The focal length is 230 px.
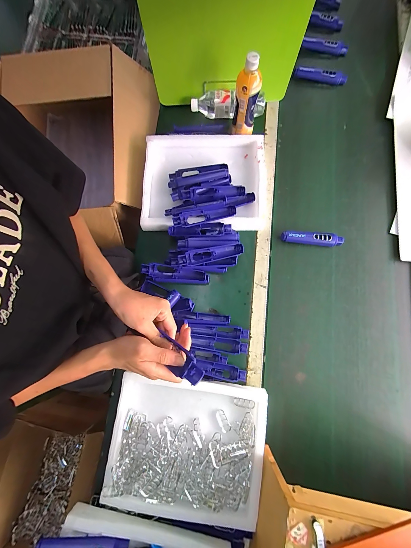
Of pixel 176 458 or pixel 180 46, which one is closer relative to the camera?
pixel 176 458

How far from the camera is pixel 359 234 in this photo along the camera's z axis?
2.168ft

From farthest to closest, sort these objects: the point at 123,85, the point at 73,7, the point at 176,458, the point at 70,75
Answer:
the point at 73,7 → the point at 70,75 → the point at 123,85 → the point at 176,458

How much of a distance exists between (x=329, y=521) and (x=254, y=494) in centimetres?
20.1

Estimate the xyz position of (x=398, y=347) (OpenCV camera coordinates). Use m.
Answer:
(0.516, 0.198, 0.590)

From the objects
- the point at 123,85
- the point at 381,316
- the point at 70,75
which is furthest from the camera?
the point at 70,75

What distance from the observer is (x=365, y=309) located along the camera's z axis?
0.614m

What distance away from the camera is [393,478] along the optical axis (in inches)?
19.81

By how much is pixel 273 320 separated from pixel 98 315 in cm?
45.3

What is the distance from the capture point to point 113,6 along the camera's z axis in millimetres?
1145

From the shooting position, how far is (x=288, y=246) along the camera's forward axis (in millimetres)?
660

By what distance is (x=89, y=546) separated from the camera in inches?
17.00

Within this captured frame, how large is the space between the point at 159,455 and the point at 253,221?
0.639m

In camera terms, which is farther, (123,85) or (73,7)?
(73,7)

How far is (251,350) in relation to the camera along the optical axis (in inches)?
23.55

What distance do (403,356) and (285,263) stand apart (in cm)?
39.0

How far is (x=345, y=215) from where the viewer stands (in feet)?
2.276

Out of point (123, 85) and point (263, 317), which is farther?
point (123, 85)

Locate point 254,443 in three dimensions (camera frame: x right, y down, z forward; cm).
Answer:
(11.5, 39.8, 51.2)

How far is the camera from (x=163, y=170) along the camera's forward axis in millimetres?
719

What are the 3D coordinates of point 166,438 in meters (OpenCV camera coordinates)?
(-0.093, 0.396, 0.525)

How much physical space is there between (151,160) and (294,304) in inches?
24.22

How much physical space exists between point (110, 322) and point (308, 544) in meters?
0.496
